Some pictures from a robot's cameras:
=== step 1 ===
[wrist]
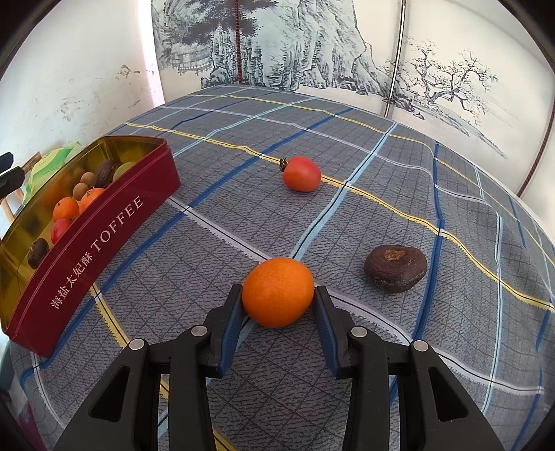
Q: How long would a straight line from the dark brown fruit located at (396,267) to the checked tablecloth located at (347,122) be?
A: It comes to 0.318 m.
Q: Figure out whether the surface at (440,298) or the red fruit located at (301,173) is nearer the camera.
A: Should be the surface at (440,298).
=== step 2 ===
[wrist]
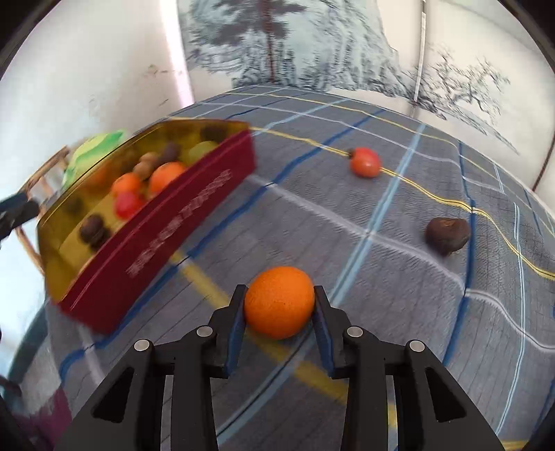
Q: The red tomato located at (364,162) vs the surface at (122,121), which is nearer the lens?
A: That would be the red tomato located at (364,162).
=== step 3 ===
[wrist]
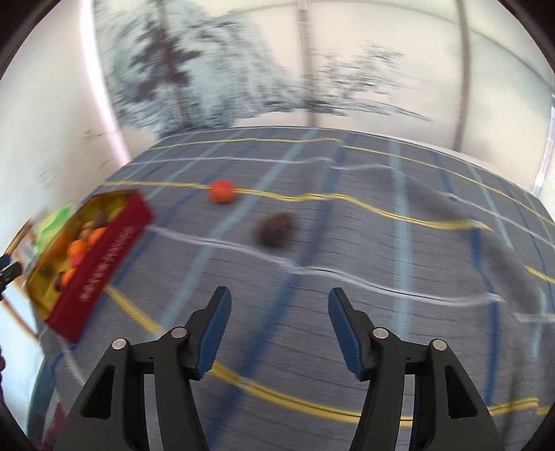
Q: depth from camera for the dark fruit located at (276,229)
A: 0.208 m or so.
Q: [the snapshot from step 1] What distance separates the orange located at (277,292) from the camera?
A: The orange located at (277,292) sits about 0.097 m away.
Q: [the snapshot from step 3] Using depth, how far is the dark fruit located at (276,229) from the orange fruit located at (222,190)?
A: Around 0.116 m, point to point.
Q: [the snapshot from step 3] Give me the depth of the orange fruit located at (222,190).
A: Around 0.279 m.
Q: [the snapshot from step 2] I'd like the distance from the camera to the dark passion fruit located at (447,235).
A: It's 0.130 m away.
